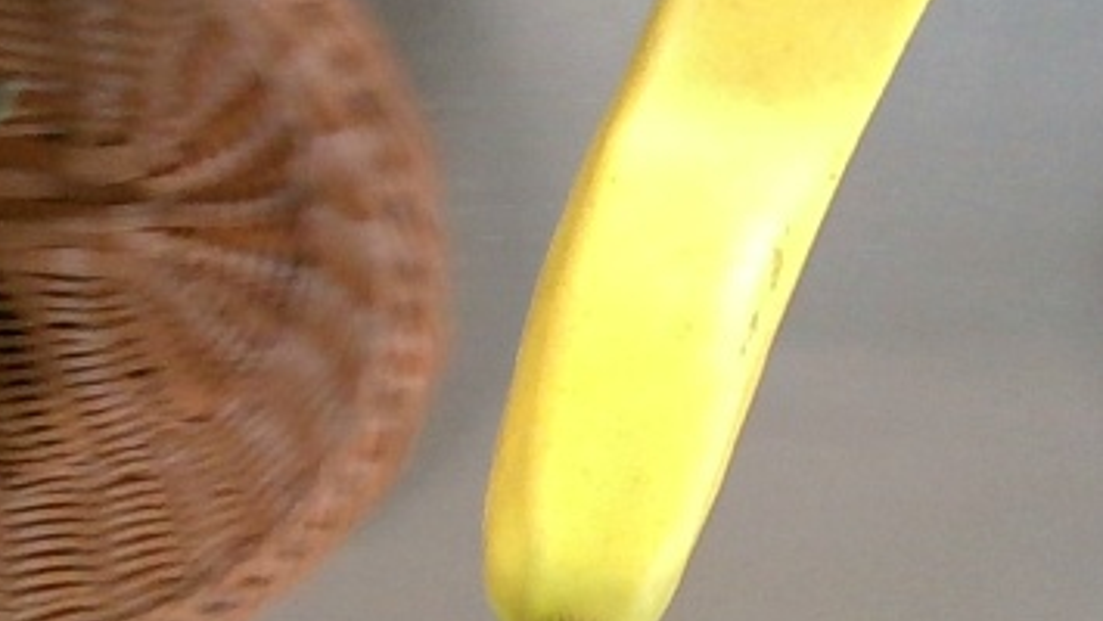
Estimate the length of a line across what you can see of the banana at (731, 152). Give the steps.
True size ≈ 2.7 cm
Edges: (615, 103), (830, 194)
Apparent size = √((830 − 615)² + (194 − 103)²) = 233 px
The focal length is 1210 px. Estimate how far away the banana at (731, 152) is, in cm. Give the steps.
Depth = focal length × true size / apparent size = 1210 × 2.7 / 233 = 14.0 cm
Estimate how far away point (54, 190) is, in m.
0.329
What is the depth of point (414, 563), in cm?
41.6
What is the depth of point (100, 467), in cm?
35.0
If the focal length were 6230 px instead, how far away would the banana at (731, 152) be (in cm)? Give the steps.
Depth = focal length × true size / apparent size = 6230 × 2.7 / 233 = 72.2 cm
